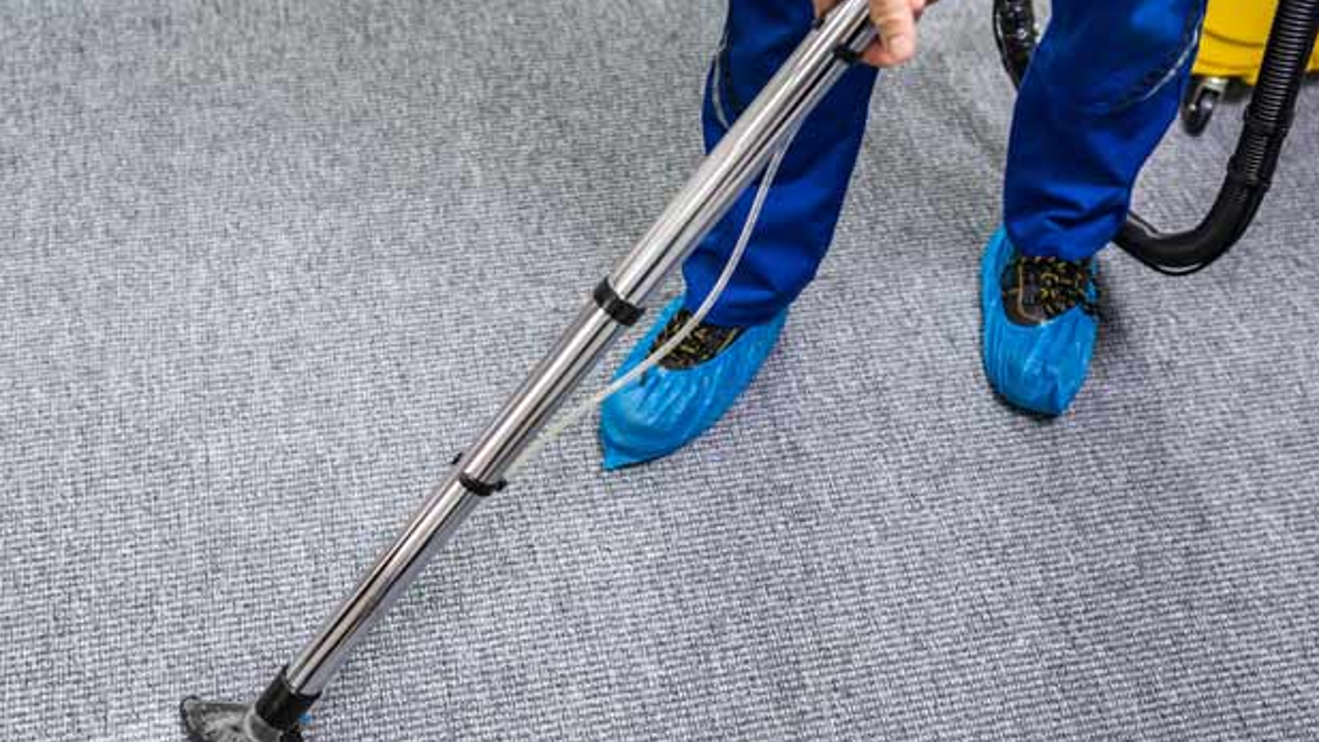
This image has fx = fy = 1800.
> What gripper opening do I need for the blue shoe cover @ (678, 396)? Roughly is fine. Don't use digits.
twelve centimetres
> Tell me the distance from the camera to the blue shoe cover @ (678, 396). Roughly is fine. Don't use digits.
one hundred ninety-three centimetres
